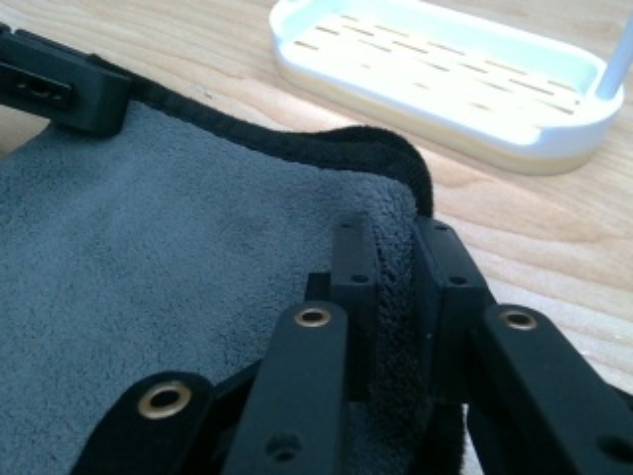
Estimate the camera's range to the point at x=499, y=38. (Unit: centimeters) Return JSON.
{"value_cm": 19.4}
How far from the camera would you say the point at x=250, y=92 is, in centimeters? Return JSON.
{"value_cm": 21.7}
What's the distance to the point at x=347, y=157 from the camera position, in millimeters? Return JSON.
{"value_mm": 115}
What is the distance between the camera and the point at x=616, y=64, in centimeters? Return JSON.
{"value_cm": 14.6}
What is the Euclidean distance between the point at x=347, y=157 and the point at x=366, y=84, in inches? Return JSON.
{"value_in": 3.5}
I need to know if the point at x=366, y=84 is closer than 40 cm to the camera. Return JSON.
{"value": true}
